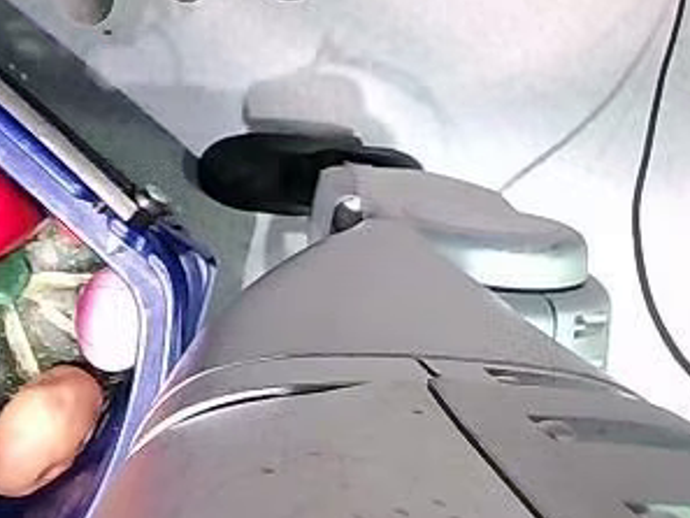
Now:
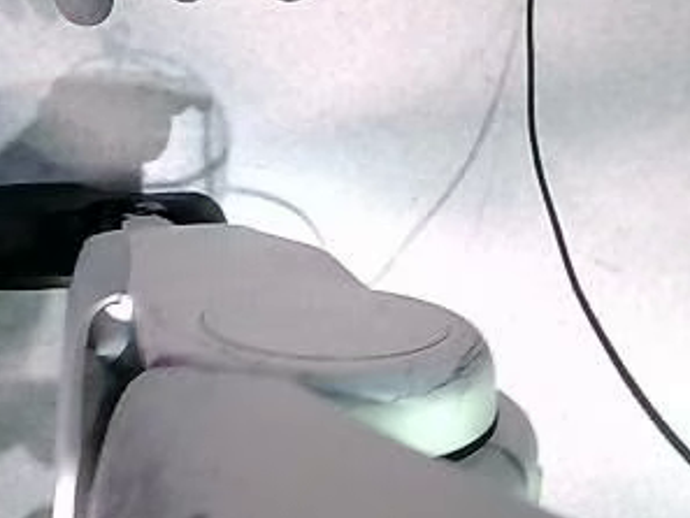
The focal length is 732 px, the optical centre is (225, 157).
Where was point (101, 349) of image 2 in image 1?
[341, 226]
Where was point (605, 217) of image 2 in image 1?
out of view
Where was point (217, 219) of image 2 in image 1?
[416, 170]
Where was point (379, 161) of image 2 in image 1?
[567, 119]
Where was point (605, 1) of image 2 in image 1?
out of view
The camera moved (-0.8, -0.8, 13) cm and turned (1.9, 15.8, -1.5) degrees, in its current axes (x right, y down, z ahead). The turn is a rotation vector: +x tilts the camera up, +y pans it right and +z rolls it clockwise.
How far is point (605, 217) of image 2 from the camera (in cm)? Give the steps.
Same point in image 1: out of view, so can't triangulate
Depth by eye ≈ 58.8 cm
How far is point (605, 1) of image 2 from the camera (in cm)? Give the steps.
Same point in image 1: out of view, so can't triangulate
Depth by eye ≈ 59.0 cm
